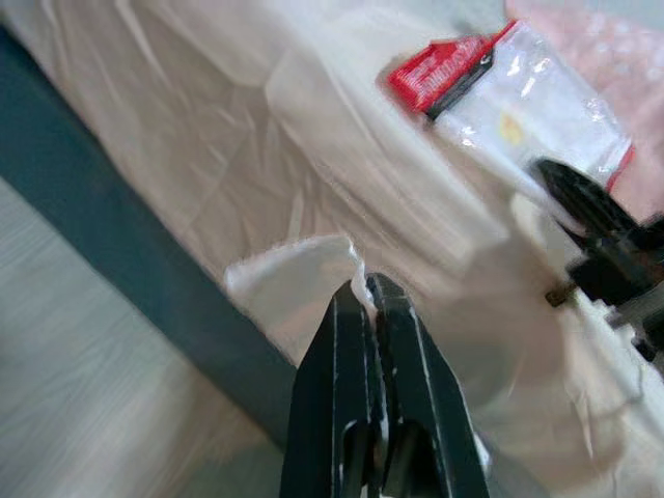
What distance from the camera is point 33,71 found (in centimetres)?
39.1

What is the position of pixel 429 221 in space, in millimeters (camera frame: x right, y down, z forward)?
(68, -18, 315)

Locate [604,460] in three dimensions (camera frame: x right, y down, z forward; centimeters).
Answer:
(22.4, 18.1, 35.2)

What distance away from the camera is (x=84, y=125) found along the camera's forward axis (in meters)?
0.400

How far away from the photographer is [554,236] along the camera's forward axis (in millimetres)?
314

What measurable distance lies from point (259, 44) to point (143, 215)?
22.6 cm

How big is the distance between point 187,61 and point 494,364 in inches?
13.57

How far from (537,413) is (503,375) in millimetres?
47

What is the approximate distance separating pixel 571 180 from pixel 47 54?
44.8 cm

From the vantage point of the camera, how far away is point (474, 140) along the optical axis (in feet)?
1.084

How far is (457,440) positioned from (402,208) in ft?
0.861

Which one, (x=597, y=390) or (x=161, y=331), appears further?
(x=161, y=331)

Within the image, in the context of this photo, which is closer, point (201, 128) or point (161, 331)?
point (201, 128)

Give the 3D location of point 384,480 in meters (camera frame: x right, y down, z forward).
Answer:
(0.008, 0.039, 0.070)

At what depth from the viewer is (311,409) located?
6.7cm

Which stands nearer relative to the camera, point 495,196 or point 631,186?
point 495,196

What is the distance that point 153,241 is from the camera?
1.477ft

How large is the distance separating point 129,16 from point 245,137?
0.410 ft

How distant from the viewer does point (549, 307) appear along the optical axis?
313mm

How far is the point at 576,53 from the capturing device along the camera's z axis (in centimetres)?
46.1

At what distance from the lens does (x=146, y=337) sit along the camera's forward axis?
0.551 metres
